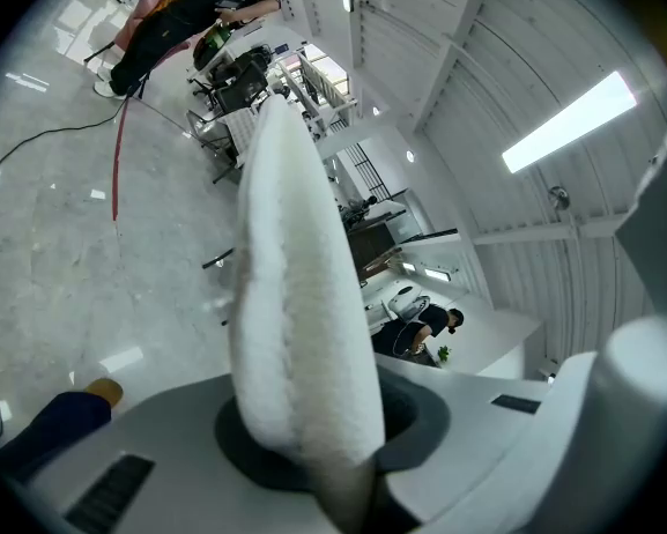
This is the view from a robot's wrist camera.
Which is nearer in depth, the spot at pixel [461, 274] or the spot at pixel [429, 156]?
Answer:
The nearer one is the spot at pixel [429, 156].
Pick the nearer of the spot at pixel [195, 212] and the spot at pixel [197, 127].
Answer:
The nearer one is the spot at pixel [195, 212].
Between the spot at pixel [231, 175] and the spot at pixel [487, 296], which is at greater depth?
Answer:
The spot at pixel [487, 296] is the farther one.
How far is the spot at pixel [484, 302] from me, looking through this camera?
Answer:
Somewhere near 2.43 meters.
